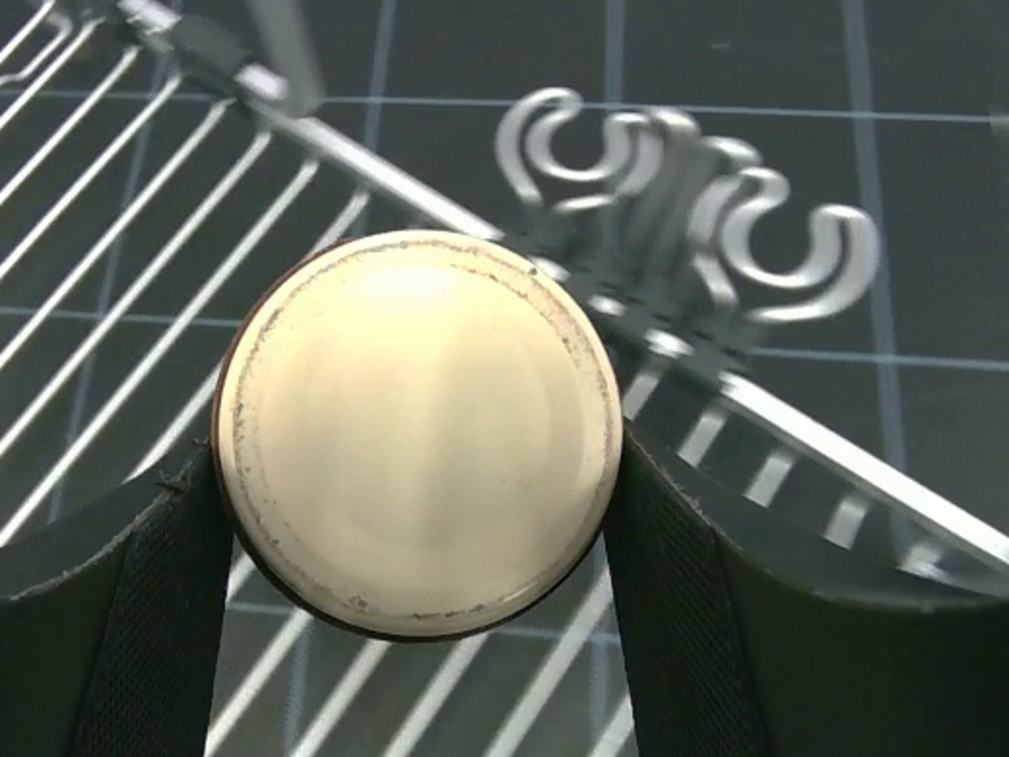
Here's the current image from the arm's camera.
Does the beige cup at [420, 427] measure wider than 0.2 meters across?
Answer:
No.
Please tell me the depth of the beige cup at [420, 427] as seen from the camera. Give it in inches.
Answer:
The range from the camera to the beige cup at [420, 427] is 4.8 inches.
